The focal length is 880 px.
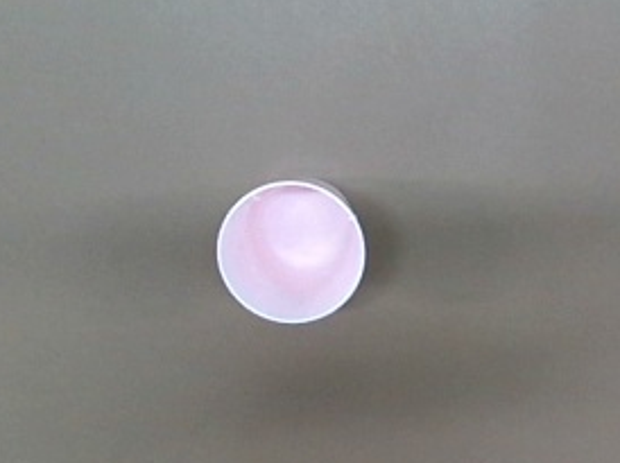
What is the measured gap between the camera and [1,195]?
55.3cm

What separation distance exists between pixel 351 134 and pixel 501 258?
0.389 ft

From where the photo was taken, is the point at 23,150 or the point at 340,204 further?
the point at 23,150

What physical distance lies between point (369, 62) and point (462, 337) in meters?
0.179

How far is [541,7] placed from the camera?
19.75 inches

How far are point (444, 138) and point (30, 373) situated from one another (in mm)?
296

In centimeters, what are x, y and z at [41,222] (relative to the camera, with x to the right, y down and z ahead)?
(-15.7, -0.4, 55.4)

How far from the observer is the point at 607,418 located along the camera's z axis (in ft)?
1.803

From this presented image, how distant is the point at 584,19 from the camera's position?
50.0 cm

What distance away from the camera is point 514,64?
50.9 centimetres

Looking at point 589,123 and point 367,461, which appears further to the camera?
point 367,461

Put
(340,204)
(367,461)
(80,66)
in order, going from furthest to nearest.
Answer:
(367,461)
(80,66)
(340,204)

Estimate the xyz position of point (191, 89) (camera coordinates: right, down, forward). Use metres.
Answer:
(-0.066, -0.082, 0.530)

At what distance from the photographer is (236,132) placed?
533 mm

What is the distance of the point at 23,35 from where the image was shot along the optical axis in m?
0.532

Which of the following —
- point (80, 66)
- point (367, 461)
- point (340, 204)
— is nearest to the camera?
point (340, 204)

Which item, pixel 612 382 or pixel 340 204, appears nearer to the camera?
pixel 340 204

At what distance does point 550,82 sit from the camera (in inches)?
20.06

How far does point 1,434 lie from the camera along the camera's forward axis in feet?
1.922

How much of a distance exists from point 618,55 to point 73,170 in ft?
1.077

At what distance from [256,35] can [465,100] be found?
0.411 feet

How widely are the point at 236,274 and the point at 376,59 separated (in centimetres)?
15.0

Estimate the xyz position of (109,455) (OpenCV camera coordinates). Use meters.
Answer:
(-0.127, 0.145, 0.583)
